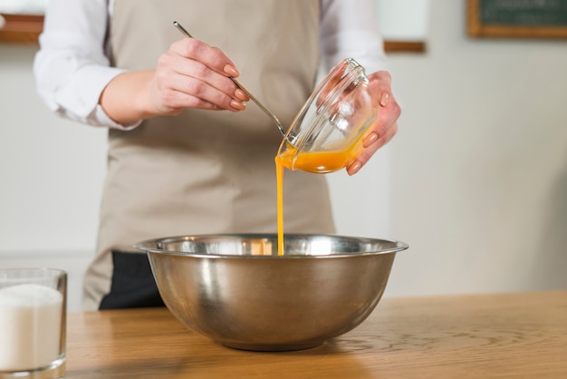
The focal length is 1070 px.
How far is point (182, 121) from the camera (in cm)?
142.2
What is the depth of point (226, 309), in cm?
96.6
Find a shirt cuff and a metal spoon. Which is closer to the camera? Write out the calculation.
Shirt cuff: pixel (89, 97), depth ≈ 135.9 cm
Metal spoon: pixel (242, 88), depth ≈ 109.4 cm
Comparison: 109.4 < 135.9
Answer: metal spoon
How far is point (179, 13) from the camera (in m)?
1.44
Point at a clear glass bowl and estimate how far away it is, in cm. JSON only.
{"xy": [331, 121], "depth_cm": 105.2}
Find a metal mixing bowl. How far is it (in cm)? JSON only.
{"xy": [271, 286], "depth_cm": 95.0}
